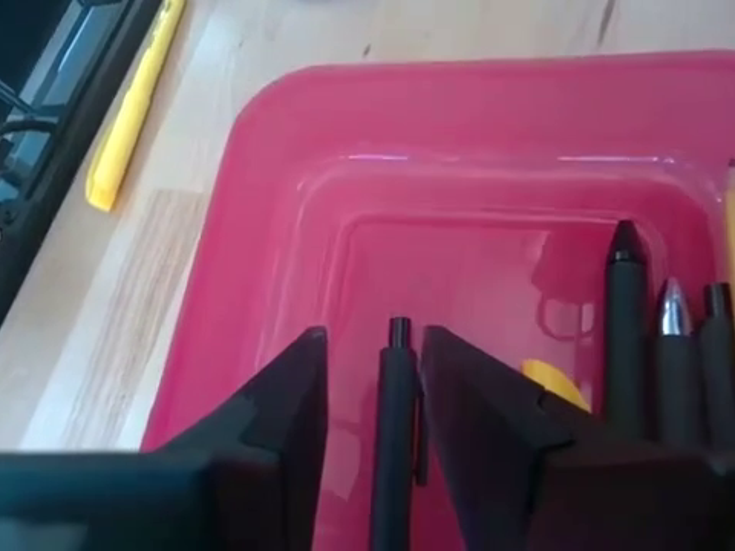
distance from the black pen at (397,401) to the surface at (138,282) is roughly 0.124 m
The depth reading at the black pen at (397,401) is 0.123 m.
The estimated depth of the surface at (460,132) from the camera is 0.148 m.
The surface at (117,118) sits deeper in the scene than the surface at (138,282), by 0.032 m.
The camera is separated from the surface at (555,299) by 0.135 m.
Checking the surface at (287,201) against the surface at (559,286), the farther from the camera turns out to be the surface at (287,201).
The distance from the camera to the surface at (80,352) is 0.188 m.
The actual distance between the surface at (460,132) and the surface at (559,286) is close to 0.053 m.
